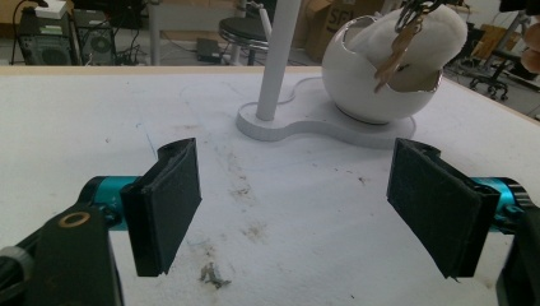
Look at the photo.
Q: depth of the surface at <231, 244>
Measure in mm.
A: 179 millimeters
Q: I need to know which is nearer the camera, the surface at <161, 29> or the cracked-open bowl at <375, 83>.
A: the cracked-open bowl at <375, 83>
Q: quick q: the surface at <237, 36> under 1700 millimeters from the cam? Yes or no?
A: yes
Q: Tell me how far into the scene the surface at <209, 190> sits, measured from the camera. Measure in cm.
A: 21.3 centimeters
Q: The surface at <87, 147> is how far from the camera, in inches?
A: 8.8 inches
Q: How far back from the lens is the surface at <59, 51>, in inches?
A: 44.7 inches
